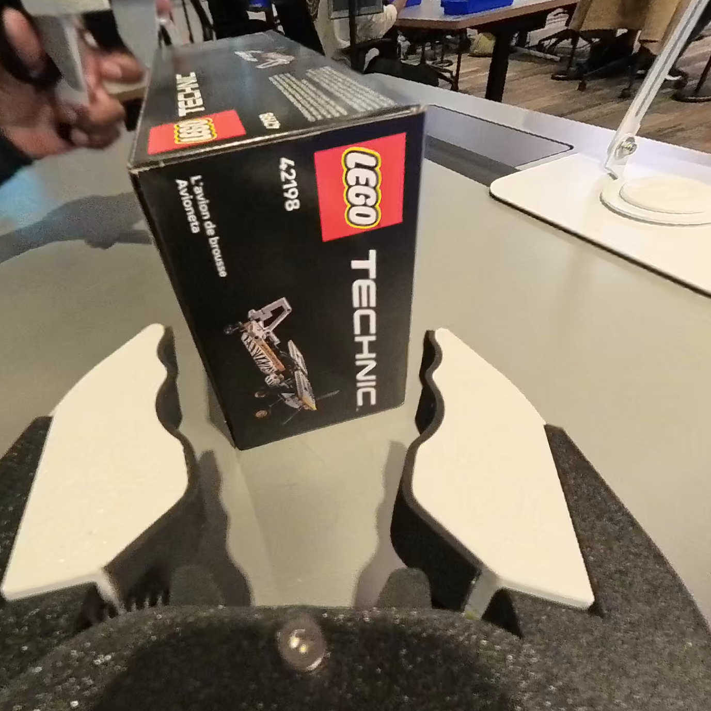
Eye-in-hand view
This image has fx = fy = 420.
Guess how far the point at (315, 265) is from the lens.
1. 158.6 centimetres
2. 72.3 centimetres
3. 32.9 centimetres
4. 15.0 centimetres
4
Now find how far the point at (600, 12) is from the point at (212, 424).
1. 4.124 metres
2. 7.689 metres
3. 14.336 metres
1
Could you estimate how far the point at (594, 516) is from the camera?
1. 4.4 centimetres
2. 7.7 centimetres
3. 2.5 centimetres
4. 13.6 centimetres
2
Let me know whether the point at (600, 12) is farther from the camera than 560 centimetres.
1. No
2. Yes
1
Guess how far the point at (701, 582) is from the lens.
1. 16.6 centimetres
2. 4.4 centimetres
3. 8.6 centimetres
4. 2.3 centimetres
1
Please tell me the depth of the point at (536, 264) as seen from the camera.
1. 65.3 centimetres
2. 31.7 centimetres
2
